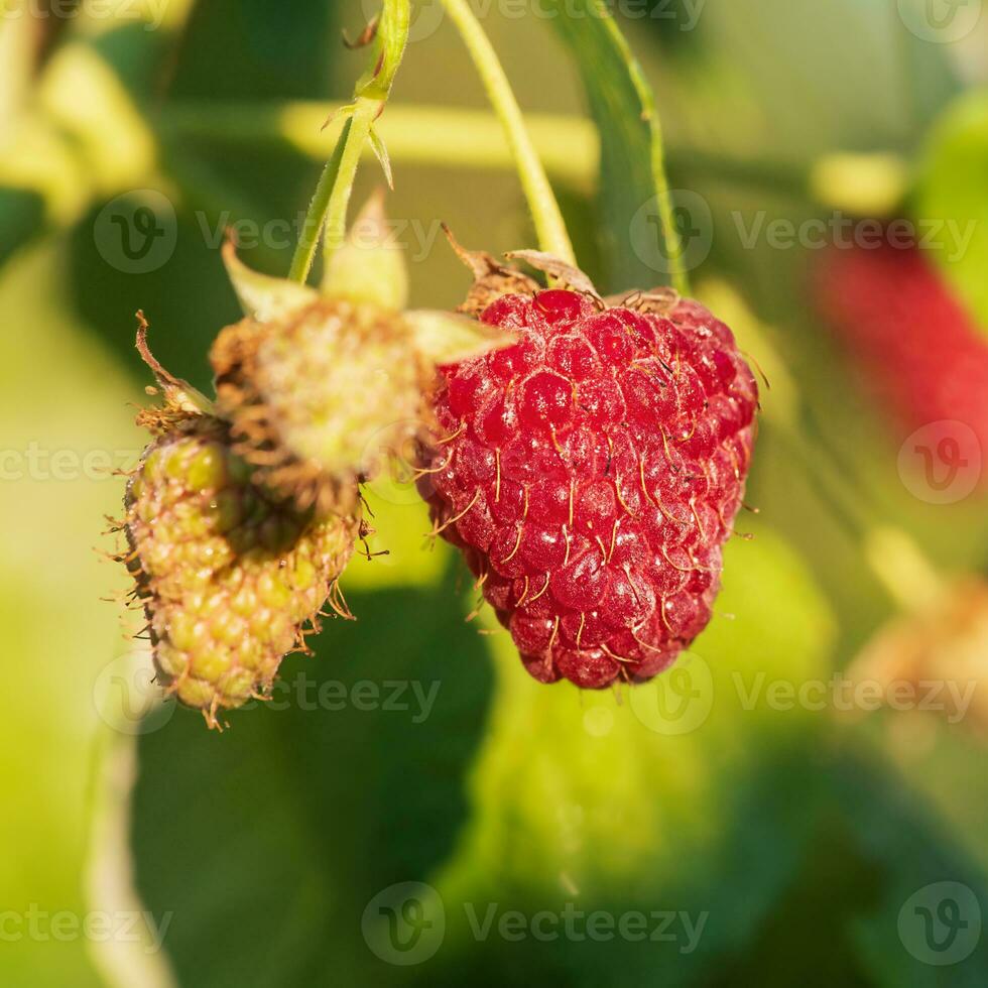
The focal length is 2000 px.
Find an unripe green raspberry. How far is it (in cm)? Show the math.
Pixel: (335, 369)
Edges: (264, 484), (400, 256)
Size in the image = √((400 - 264)² + (484 - 256)²) = 265 px
Actual size ≈ 1.4 cm
Depth = focal length × actual size / size in the image = 2000 × 1.4 / 265 = 10.6 cm
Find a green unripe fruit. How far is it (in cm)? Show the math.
Pixel: (224, 567)
Edges: (189, 415), (253, 697)
Size in the image = √((253 - 189)² + (697 - 415)²) = 289 px
Actual size ≈ 1.5 cm
Depth = focal length × actual size / size in the image = 2000 × 1.5 / 289 = 10.4 cm
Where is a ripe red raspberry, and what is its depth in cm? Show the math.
Pixel: (597, 477)
Edges: (588, 687), (600, 302)
Size in the image = √((600 - 588)² + (687 - 302)²) = 385 px
Actual size ≈ 2.3 cm
Depth = focal length × actual size / size in the image = 2000 × 2.3 / 385 = 11.9 cm
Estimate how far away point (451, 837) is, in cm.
15.2
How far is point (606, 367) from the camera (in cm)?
11.8
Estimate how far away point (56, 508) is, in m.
0.173
